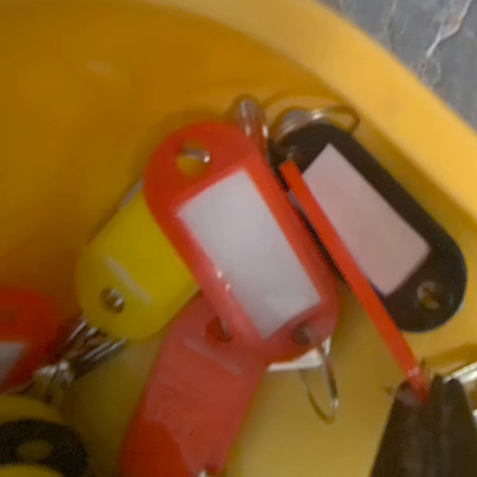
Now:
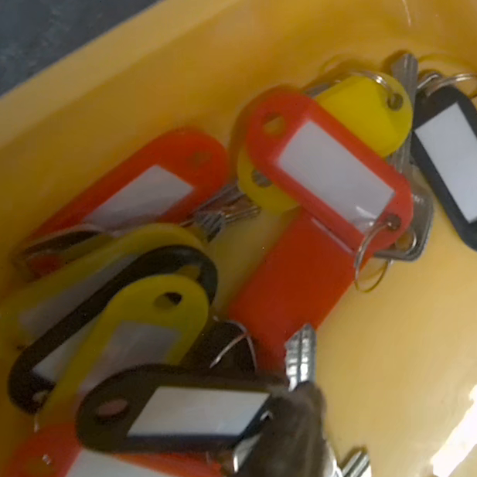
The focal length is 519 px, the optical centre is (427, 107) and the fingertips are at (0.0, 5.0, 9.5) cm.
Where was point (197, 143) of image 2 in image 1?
out of view
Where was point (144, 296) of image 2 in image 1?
out of view
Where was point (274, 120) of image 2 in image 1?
[105, 232]
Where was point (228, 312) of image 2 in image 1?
[117, 470]
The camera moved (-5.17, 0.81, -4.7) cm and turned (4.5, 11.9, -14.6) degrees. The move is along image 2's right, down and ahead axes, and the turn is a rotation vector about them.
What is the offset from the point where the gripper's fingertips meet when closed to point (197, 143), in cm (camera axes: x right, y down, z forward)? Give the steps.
In image 1: out of view, so can't triangulate
Estimated depth ≈ 12.2 cm
Right of the camera = (x - centre x) × depth / focal length = (197 - 427) × 12.2 / 519 = -5.4 cm
Down from the camera = (y - centre y) × depth / focal length = (143 - 107) × 12.2 / 519 = 0.8 cm
From the fingertips = (right, down, depth) - fingertips = (-5.4, 0.8, 12.2) - (0.0, 5.0, 9.5) = (-5.4, -4.2, 2.7) cm
If I closed now, would that point be between the fingertips? no
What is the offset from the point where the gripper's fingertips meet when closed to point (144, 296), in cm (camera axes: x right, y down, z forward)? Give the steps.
In image 1: out of view, so can't triangulate
Estimated depth ≈ 11.5 cm
Right of the camera ≈ -6.3 cm
Down from the camera ≈ 3.9 cm
From the fingertips = (right, down, depth) - fingertips = (-6.3, 3.9, 11.5) - (0.0, 5.0, 9.5) = (-6.3, -1.1, 2.0) cm
If I closed now, would that point be between the fingertips? no
